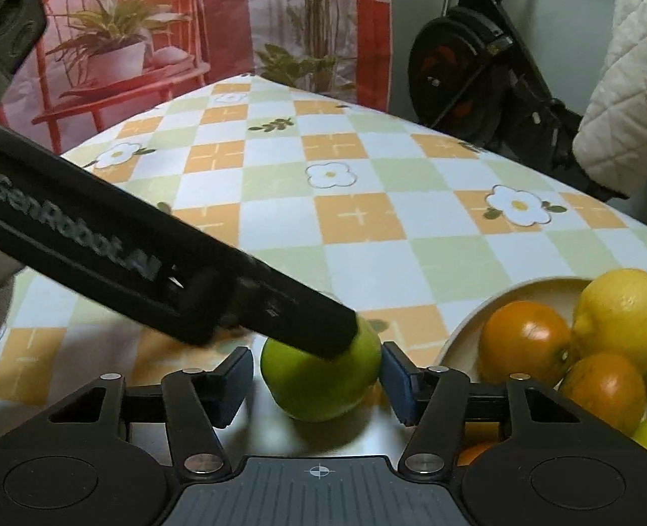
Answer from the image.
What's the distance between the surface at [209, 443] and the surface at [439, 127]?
131.4 cm
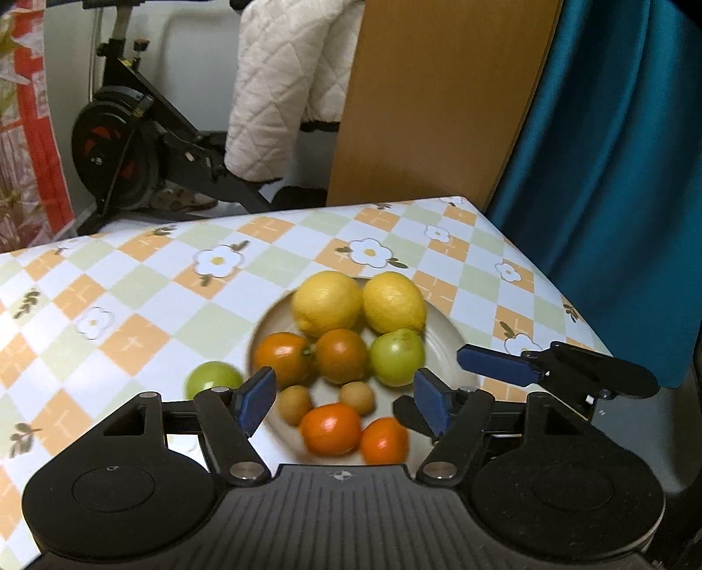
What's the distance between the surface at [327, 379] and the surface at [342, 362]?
2.3 cm
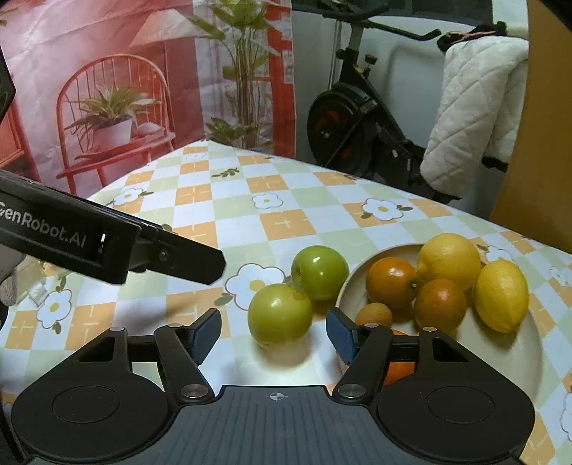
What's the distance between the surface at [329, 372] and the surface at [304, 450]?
14.9 cm
